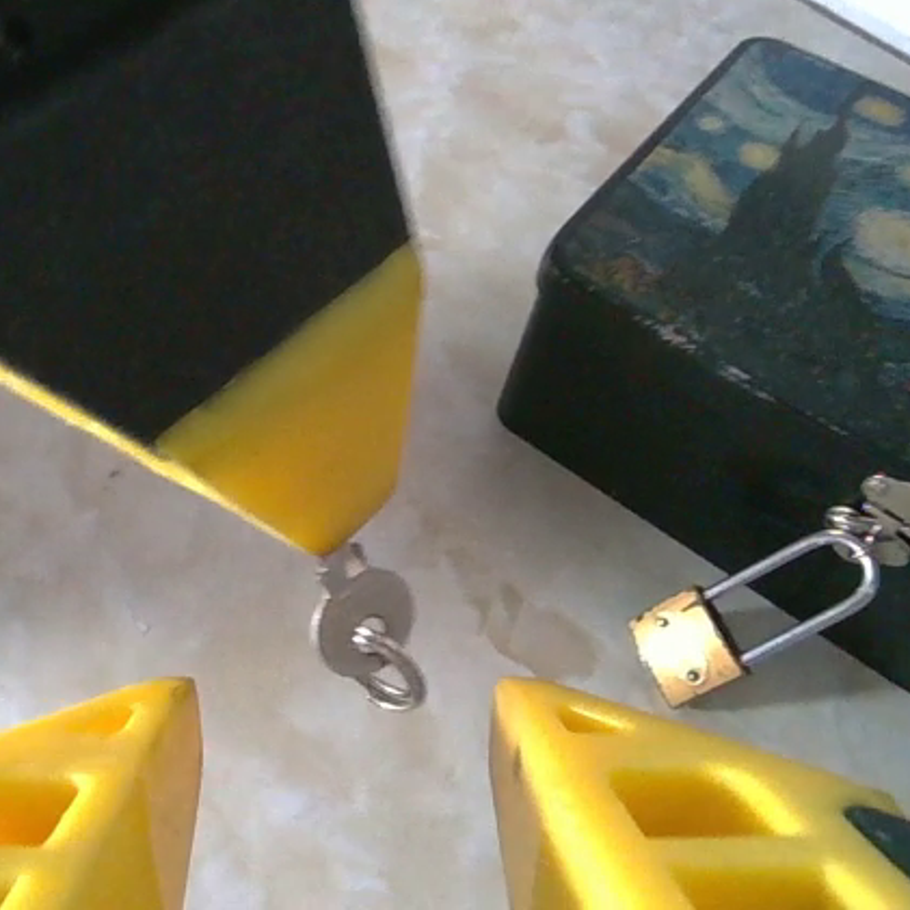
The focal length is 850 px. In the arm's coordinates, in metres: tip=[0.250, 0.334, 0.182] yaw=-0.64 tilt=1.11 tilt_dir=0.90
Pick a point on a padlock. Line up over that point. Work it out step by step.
Padlock: pixel (684, 640)
Spot straight below the gripper: below the picture
Error right in the picture ≈ 0.113 m
Error up in the picture ≈ 0.071 m
Picture right, in the arm's axes = (cos(yaw), sin(yaw)) = (cos(-0.64), sin(-0.64)) = (0.802, -0.597)
Picture up, in the arm's axes = (-sin(yaw), cos(yaw)) = (0.597, 0.802)
Move = error right × picture right + error up × picture up = 0.113 × (0.802, -0.597) + 0.071 × (0.597, 0.802) = (0.133, -0.011) m
New position = tip + move = (0.250, 0.334) + (0.133, -0.011) = (0.383, 0.323) m
Distance to move = √(0.133² + (-0.011)²) = 0.133 m
Lined up before the move (within 0.02 m)? 0.133 ≥ 0.02, so no
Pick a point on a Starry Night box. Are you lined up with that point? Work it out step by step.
Starry Night box: pixel (785, 310)
Spot straight below the gripper: below the picture
Error right in the picture ≈ 0.137 m
Error up in the picture ≈ 0.146 m
Picture right, in the arm's axes = (cos(yaw), sin(yaw)) = (cos(-0.64), sin(-0.64)) = (0.802, -0.597)
Picture up, in the arm's axes = (-sin(yaw), cos(yaw)) = (0.597, 0.802)
Move = error right × picture right + error up × picture up = 0.137 × (0.802, -0.597) + 0.146 × (0.597, 0.802) = (0.197, 0.035) m
New position = tip + move = (0.250, 0.334) + (0.197, 0.035) = (0.447, 0.369) m
Distance to move = √(0.197² + 0.035²) = 0.200 m
Lined up (within 0.02 m)? 0.200 ≥ 0.02, so no
